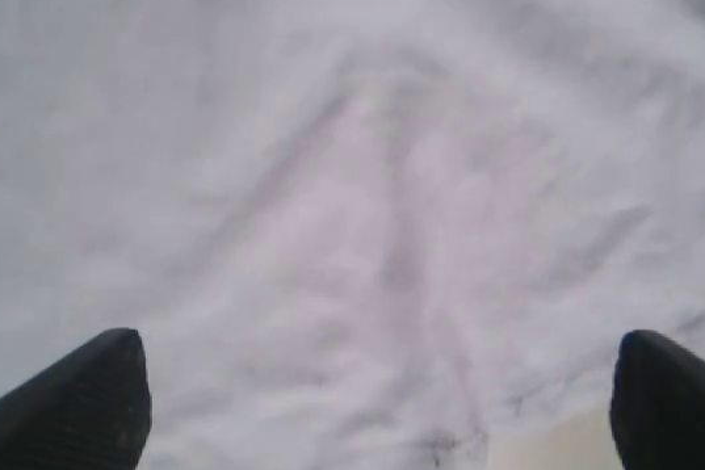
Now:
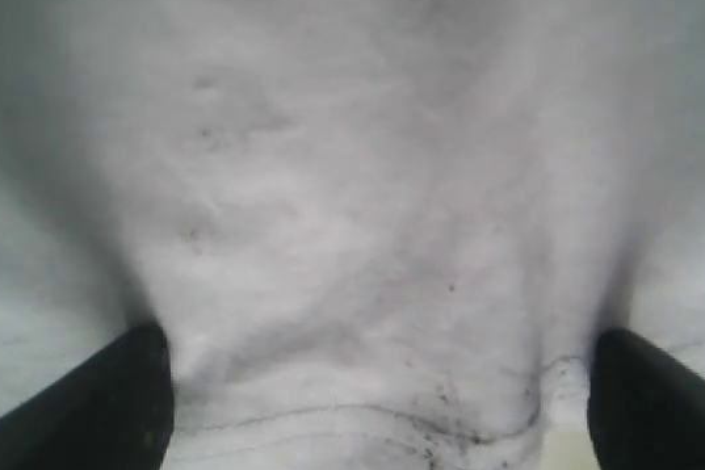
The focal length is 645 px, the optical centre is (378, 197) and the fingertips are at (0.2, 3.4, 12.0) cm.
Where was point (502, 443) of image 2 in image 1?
[465, 442]
